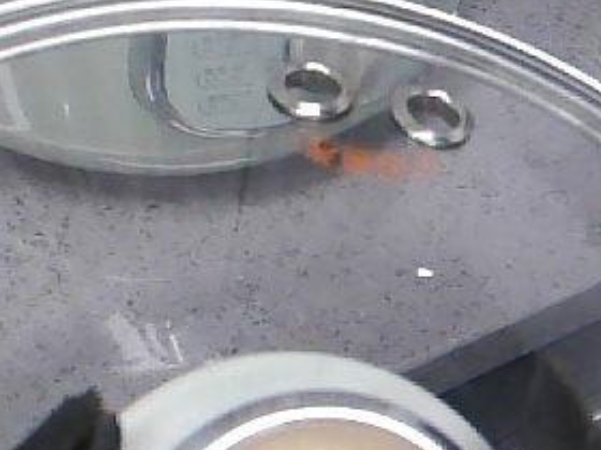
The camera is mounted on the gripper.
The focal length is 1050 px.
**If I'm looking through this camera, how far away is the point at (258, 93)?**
32.8 cm.

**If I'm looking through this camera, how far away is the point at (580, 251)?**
39.4 cm.

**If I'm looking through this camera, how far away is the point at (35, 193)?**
39.2 cm.

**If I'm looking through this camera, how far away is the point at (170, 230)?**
38.5 cm.

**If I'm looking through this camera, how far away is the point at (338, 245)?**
38.6 cm.

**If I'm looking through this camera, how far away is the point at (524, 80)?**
21.4 cm.

